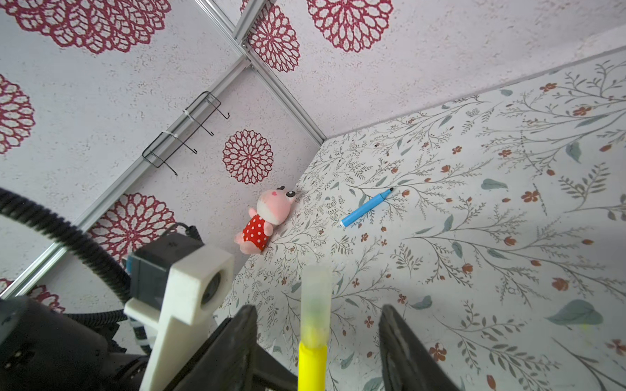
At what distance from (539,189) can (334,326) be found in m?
0.317

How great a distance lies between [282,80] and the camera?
2.610 ft

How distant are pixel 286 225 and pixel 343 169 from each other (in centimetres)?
21.4

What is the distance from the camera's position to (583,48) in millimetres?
343

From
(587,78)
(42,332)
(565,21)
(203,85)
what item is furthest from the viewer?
(203,85)

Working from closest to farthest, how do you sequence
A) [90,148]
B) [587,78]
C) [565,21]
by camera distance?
[587,78]
[565,21]
[90,148]

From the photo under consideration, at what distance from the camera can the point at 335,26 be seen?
1.773 ft

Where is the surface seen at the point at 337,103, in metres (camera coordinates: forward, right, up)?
(0.736, 0.078, 0.276)

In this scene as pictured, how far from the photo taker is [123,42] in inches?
23.45

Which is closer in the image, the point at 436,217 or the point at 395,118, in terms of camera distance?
the point at 436,217

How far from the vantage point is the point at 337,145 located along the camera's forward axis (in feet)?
2.466

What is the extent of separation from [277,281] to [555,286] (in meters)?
0.450

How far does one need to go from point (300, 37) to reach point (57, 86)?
578 mm

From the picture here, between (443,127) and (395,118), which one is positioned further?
(395,118)

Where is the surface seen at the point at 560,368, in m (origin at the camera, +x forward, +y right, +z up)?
(0.189, 0.198, -0.130)

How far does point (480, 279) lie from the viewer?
0.263 m

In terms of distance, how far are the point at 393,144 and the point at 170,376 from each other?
0.519 metres

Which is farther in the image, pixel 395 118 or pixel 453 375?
pixel 395 118

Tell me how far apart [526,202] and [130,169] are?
780mm

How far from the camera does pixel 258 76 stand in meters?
0.792

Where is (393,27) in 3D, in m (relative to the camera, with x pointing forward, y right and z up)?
(0.475, 0.169, 0.333)

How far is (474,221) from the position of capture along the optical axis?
0.303 m

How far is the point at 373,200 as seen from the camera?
17.79 inches
